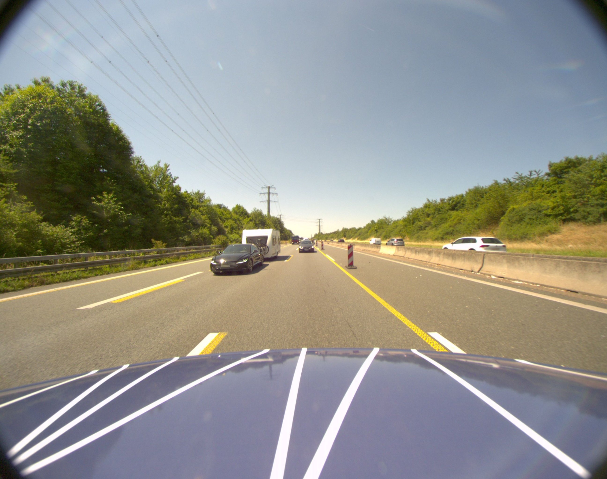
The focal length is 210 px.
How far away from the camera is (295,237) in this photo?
2905 inches

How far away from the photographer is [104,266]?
11.7 metres

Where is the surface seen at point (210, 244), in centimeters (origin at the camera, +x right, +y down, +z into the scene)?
(-1316, 32, 2974)

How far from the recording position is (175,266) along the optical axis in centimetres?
1548

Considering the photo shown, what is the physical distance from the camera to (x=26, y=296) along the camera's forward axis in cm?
749

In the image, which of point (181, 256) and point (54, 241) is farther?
point (181, 256)

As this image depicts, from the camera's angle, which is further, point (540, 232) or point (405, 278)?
point (540, 232)

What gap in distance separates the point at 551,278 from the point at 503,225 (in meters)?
36.1

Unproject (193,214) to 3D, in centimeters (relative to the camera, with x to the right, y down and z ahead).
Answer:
(-1570, -392, 3012)

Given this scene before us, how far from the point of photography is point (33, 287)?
8415 millimetres

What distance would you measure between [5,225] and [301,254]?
61.9ft

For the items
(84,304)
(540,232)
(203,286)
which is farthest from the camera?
(540,232)

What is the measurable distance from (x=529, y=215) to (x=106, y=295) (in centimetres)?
4501

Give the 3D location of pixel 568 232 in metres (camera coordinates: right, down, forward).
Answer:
(30.75, -1.07, 24.82)

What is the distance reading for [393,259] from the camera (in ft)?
51.2

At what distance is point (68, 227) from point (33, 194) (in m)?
3.45

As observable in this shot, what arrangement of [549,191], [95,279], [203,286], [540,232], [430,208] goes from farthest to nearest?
[430,208] > [549,191] > [540,232] > [95,279] > [203,286]

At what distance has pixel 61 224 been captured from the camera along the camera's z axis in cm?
1413

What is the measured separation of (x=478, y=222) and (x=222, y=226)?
4611cm

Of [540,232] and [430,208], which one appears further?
[430,208]

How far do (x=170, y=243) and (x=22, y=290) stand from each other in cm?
1581

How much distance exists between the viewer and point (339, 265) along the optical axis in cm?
1320

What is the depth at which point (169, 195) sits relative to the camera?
89.9ft
